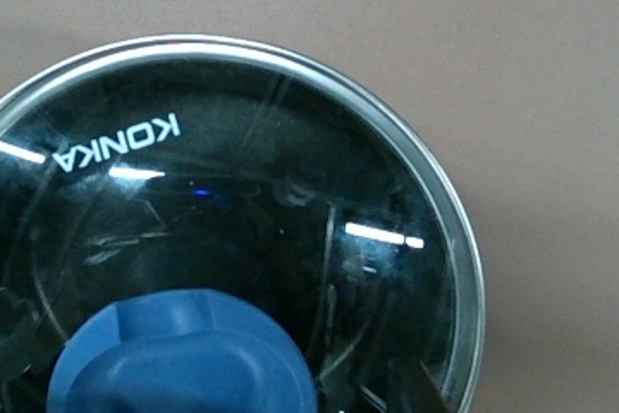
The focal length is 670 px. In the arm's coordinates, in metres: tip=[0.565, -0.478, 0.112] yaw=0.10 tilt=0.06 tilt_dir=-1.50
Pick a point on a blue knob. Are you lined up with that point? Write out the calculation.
Blue knob: at (184, 391)
Going straight down, the gripper lands at: (193, 371)
Offset right in the image ≈ 0.000 m
Offset up in the image ≈ 0.008 m, after correcting for the viewing angle (in raw pixels, the point is below the landing spot)
Image right, in the arm's axes = (cos(yaw), sin(yaw)) = (cos(0.10), sin(0.10)) = (0.995, 0.100)
Image up, in the arm's axes = (-sin(yaw), cos(yaw)) = (-0.100, 0.995)
Move = offset right × image right + offset up × image up = 0.000 × (0.995, 0.100) + 0.008 × (-0.100, 0.995) = (-0.001, 0.008) m
New position = tip + move = (0.565, -0.478) + (-0.001, 0.008) = (0.564, -0.470) m
Distance to move = √((-0.001)² + 0.008²) = 0.008 m
Lined up (within 0.02 m)? 0.008 < 0.02, so yes
